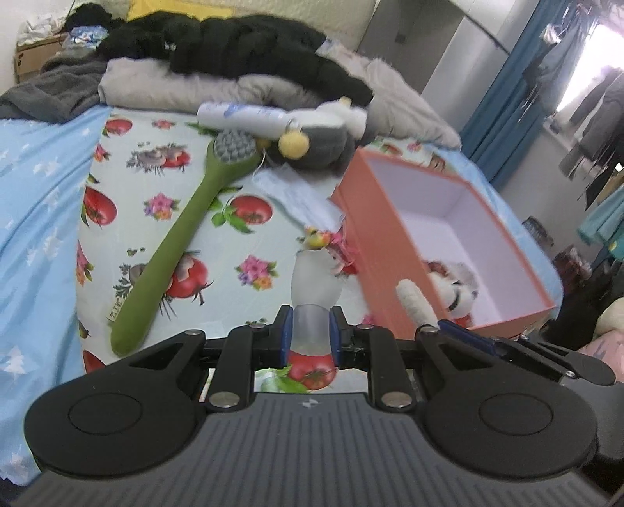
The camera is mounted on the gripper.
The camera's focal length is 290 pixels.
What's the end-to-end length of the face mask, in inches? About 7.2 inches.
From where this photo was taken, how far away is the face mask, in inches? About 20.4 inches.
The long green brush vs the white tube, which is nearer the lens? The long green brush.
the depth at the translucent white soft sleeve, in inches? About 6.4 inches.
